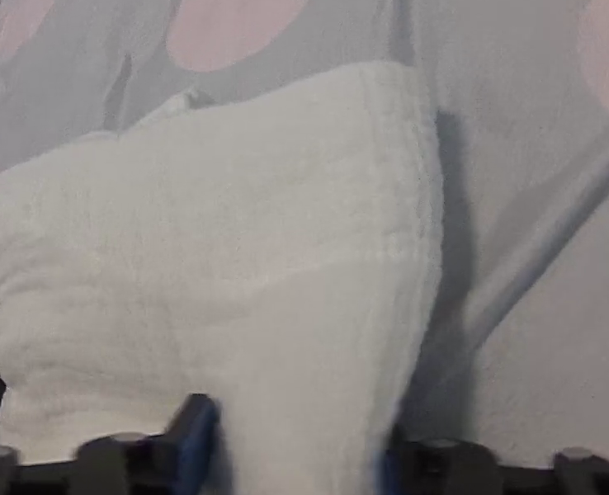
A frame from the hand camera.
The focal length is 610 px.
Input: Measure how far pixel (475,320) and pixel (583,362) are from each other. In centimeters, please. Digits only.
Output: 3.1
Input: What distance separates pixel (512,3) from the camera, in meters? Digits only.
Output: 0.183
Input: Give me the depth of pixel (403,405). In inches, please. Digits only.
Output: 6.2
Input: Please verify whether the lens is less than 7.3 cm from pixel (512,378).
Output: No
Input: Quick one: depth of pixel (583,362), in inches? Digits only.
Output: 5.5
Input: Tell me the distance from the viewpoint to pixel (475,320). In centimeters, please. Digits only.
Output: 15.6
